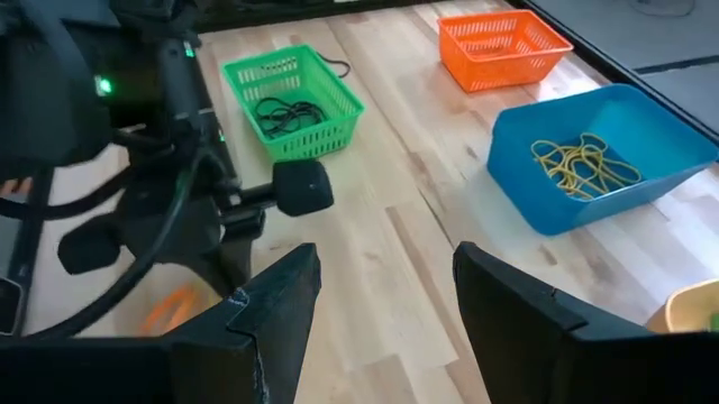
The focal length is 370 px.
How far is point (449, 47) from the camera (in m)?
0.501
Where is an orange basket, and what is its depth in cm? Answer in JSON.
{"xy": [490, 48], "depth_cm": 56.2}
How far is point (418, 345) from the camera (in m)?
0.290
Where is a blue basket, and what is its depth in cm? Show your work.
Position in the image: (649, 139)
Edge pixels: (499, 183), (679, 120)
Apparent size = √((679 - 499)² + (183 - 120)²) = 191 px
Real size ≈ 19.4 cm
Depth = focal length · real size / apparent size = 370 · 19.4 / 191 = 37.6 cm
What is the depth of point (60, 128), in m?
0.153
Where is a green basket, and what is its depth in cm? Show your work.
Position in the image: (288, 74)
Edge pixels: (251, 123), (338, 78)
Apparent size = √((338 - 251)² + (123 - 78)²) = 98 px
Real size ≈ 12.0 cm
Depth = focal length · real size / apparent size = 370 · 12.0 / 98 = 45.3 cm
